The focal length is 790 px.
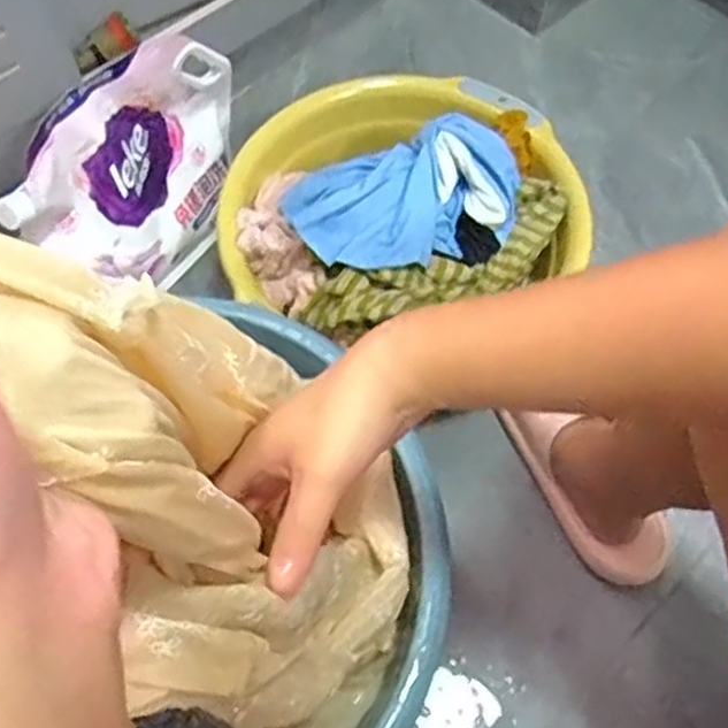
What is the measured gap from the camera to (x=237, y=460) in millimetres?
389

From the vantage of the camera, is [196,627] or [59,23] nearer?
[196,627]

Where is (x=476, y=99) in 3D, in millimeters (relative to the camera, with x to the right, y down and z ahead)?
(124, -292, 869)

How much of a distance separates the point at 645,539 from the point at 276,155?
21.20 inches

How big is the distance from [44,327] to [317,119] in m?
0.701

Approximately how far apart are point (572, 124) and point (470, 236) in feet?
1.223

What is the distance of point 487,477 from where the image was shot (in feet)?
2.622

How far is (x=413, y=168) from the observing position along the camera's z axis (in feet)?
2.457

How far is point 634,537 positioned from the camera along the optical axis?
76.2 cm

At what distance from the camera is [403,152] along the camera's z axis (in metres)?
0.745

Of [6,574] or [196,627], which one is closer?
[6,574]

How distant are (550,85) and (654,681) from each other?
0.730 metres

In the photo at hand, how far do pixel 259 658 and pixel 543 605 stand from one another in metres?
0.473

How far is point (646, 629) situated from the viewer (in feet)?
2.485

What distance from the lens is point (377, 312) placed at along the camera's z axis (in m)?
0.697

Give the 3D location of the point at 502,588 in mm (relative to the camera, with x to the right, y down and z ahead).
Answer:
(134, 218, 774)

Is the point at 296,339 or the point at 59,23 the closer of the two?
the point at 296,339

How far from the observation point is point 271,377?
41.6cm

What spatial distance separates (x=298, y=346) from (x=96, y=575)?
507mm

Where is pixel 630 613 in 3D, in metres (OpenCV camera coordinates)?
(0.254, 0.237, 0.762)

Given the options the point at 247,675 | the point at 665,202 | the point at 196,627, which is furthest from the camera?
the point at 665,202

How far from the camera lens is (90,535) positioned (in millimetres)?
197

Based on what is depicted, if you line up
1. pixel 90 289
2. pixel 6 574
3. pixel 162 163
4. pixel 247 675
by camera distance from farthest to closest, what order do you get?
1. pixel 162 163
2. pixel 247 675
3. pixel 90 289
4. pixel 6 574
